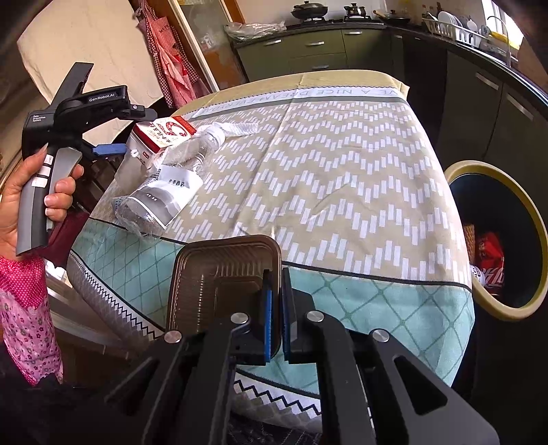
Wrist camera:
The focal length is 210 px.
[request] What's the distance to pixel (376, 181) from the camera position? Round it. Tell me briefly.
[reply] About 17 centimeters.
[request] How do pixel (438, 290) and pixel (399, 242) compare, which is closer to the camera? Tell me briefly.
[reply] Pixel (438, 290) is nearer.
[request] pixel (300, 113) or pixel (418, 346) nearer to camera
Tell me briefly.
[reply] The nearer one is pixel (418, 346).
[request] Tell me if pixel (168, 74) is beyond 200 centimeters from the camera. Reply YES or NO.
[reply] NO
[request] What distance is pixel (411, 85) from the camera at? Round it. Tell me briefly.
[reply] About 95 centimeters from the camera.
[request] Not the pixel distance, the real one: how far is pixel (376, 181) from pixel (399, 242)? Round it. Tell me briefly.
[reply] Just about 6 centimeters.
